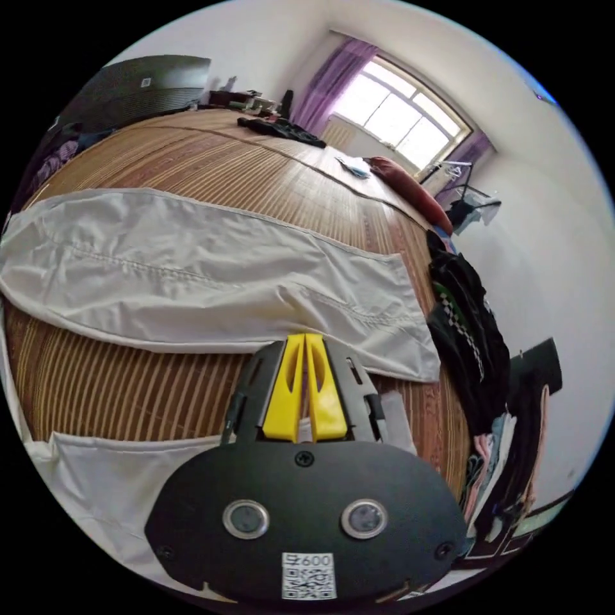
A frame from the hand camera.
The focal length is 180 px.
depth from camera for the point at (207, 193)
(in cm)
24.5 cm
depth from camera for the point at (432, 451)
(in cm)
17.2 cm
depth from camera for the point at (231, 225)
(in cm)
22.4 cm
